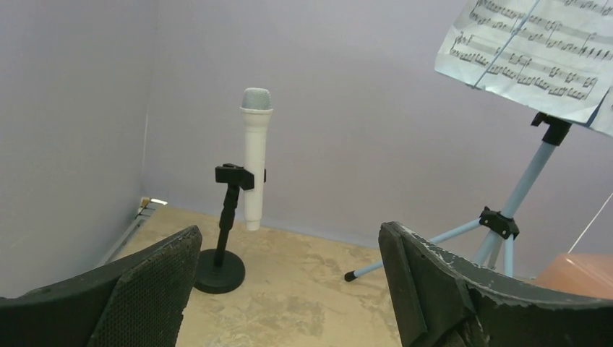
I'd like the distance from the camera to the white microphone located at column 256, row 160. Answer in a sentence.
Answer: From the lens, the white microphone located at column 256, row 160 is about 0.488 m away.
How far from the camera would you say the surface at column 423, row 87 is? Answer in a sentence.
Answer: The photo places the surface at column 423, row 87 at a depth of 0.693 m.
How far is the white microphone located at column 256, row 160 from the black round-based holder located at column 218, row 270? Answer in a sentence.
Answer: In the real scene, the white microphone located at column 256, row 160 and the black round-based holder located at column 218, row 270 are separated by 0.241 m, point to point.
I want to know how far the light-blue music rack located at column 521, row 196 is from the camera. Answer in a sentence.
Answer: The distance from the camera to the light-blue music rack located at column 521, row 196 is 0.502 m.
